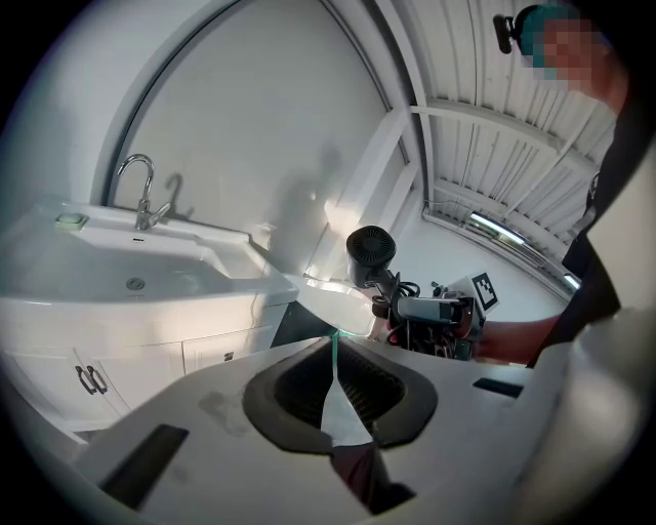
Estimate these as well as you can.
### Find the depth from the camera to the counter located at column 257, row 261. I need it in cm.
Its depth is about 65.7 cm.

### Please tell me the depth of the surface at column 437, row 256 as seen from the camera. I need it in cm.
Estimated at 337.8 cm.

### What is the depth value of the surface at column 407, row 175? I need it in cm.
199.3 cm from the camera.

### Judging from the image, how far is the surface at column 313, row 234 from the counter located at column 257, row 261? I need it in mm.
I get 801 mm.

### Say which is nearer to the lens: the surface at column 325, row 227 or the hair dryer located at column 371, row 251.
The closer one is the hair dryer located at column 371, row 251.

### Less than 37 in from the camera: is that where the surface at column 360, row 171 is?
no

